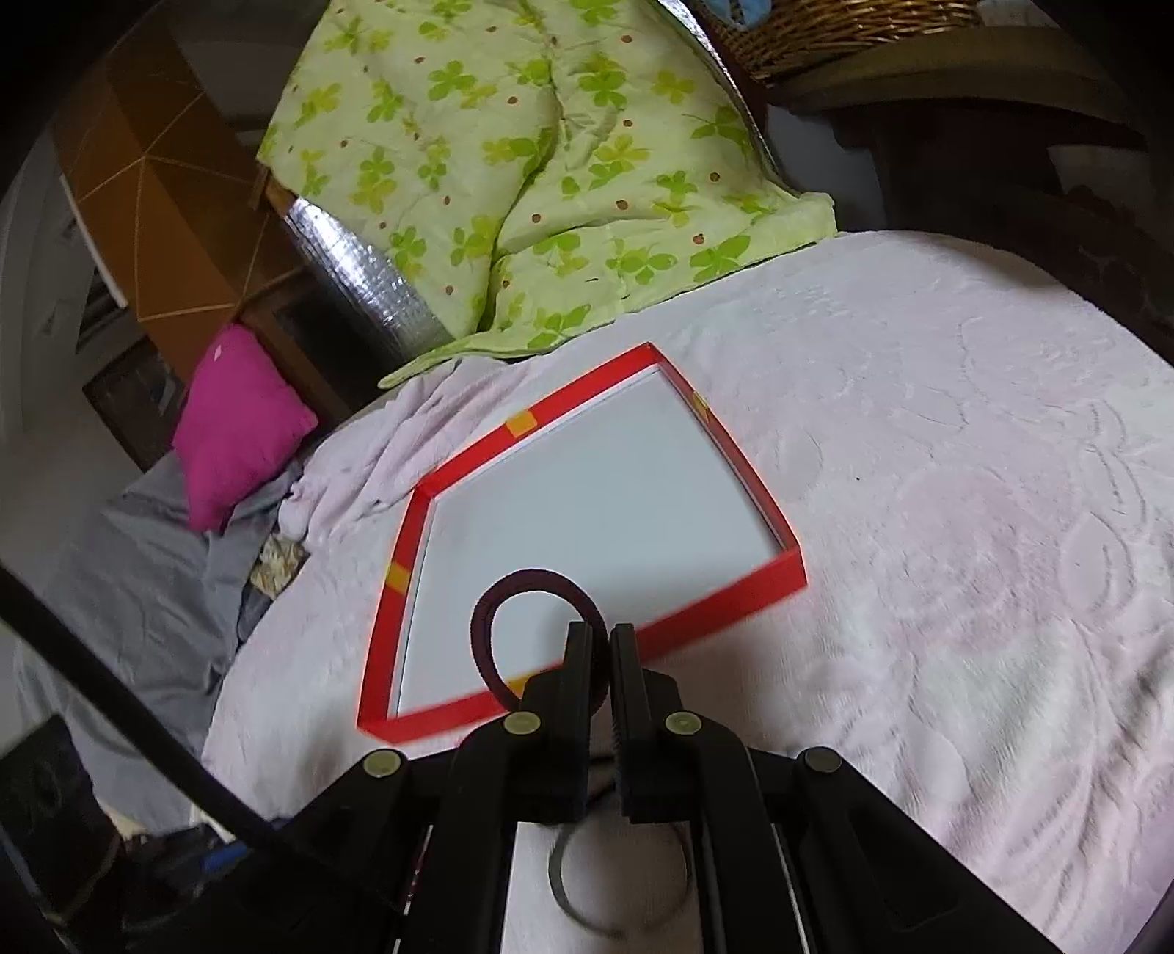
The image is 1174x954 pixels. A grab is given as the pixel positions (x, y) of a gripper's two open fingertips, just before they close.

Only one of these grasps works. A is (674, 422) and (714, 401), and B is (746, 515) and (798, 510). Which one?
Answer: B

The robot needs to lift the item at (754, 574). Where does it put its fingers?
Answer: [[721, 489], [786, 478]]

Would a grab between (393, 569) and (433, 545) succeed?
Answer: Yes

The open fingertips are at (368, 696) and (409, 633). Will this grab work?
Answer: Yes

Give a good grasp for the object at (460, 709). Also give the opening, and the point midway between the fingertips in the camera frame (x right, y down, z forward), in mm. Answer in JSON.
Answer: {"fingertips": [[492, 671], [492, 753]], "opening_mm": 49, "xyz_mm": [-54, 101, 216]}

